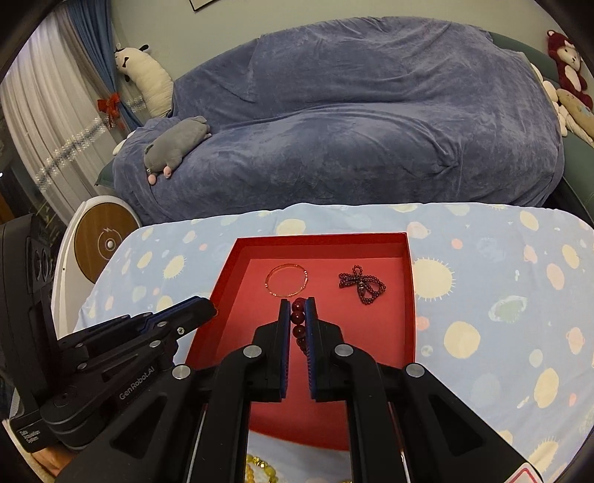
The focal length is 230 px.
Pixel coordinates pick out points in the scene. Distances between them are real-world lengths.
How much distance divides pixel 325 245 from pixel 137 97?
2.064 m

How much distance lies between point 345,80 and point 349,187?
56.9 cm

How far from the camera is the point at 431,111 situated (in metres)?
0.691

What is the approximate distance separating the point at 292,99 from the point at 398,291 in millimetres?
1073

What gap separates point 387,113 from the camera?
0.712m

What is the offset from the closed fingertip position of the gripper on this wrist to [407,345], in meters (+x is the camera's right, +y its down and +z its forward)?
(0.113, 0.063, 0.078)

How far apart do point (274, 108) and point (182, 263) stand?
97.5 centimetres

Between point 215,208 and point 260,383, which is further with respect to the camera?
point 215,208

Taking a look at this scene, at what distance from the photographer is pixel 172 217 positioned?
104.1 cm

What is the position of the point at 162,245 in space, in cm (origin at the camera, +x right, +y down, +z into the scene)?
(-33.1, -1.2, 49.0)

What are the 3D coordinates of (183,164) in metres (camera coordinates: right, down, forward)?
(-0.561, -0.416, 0.968)

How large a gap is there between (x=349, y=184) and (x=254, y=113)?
74.0 centimetres

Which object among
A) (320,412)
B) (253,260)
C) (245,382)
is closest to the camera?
(245,382)

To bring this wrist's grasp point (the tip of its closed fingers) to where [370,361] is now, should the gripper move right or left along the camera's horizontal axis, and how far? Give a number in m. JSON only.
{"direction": "right", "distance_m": 0.023}

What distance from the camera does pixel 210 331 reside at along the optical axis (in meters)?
0.272

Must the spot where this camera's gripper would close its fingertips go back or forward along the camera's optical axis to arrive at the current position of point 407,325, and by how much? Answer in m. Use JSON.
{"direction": "forward", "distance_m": 0.091}

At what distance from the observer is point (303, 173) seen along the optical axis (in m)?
0.779

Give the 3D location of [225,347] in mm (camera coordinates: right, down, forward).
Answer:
(-98, 130, 277)

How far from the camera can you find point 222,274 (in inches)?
11.94

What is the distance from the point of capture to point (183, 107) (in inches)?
47.31

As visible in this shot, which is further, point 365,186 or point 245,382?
point 365,186

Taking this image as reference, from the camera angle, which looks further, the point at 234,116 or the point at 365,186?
the point at 234,116

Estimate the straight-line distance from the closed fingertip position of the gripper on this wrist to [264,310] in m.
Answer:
0.186

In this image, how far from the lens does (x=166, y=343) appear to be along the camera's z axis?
10.6cm

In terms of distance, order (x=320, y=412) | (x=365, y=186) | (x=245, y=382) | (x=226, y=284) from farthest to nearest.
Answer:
(x=365, y=186), (x=226, y=284), (x=320, y=412), (x=245, y=382)

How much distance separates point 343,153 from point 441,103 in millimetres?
572

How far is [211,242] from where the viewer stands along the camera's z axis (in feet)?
1.428
